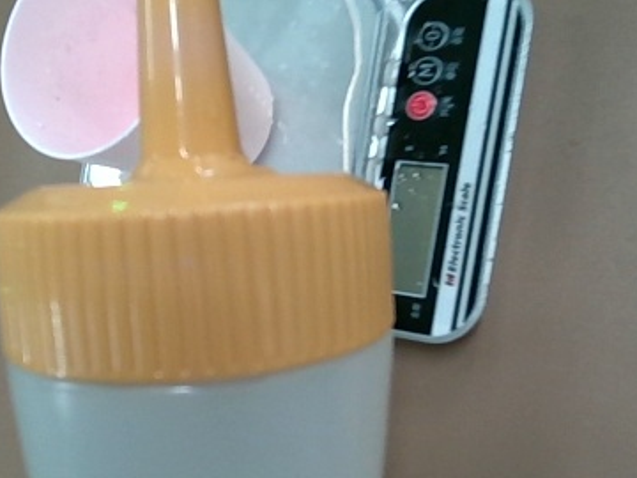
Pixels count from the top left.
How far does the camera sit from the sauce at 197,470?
72 millimetres.
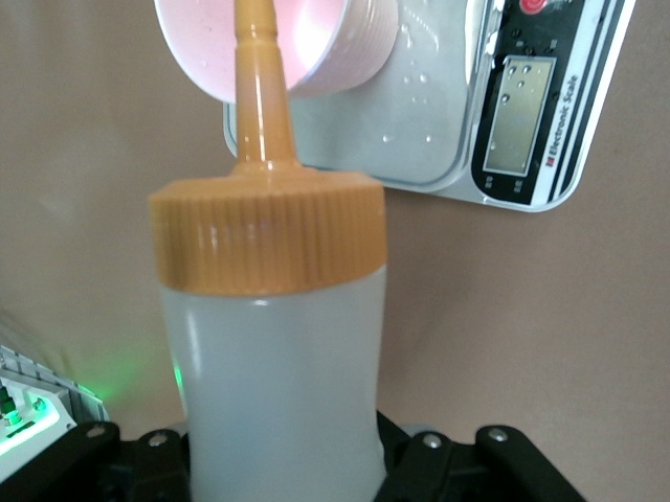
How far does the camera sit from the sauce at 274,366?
77 millimetres.
